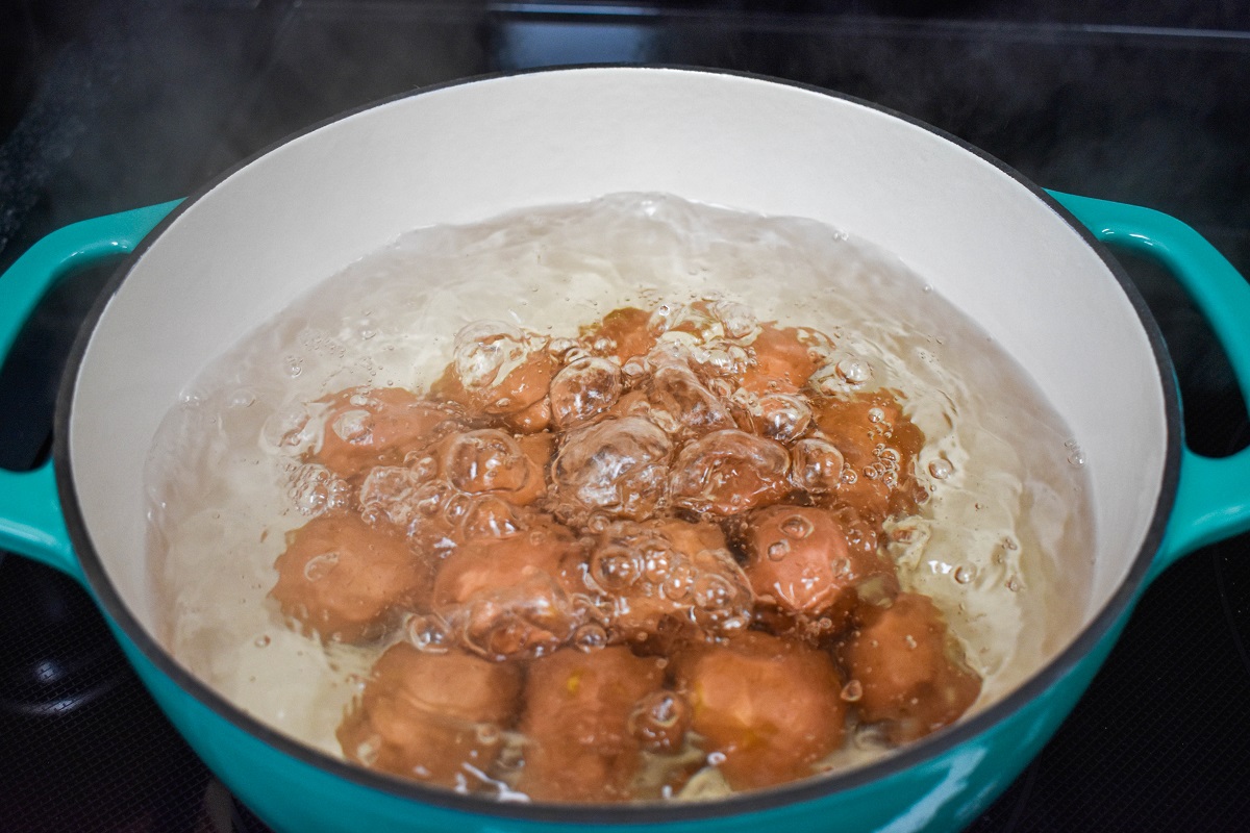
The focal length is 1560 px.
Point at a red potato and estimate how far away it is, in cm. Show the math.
Pixel: (432, 715)
Endpoints: (336, 733), (518, 701)
Size in pixels = √((518 − 336)² + (733 − 701)²) = 185 px
Real size ≈ 4.6 cm
Depth = focal length × real size ÷ size in pixels = 1560 × 4.6 ÷ 185 = 38.8 cm
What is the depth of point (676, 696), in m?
0.391
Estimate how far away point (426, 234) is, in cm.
53.7
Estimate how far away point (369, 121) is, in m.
0.500
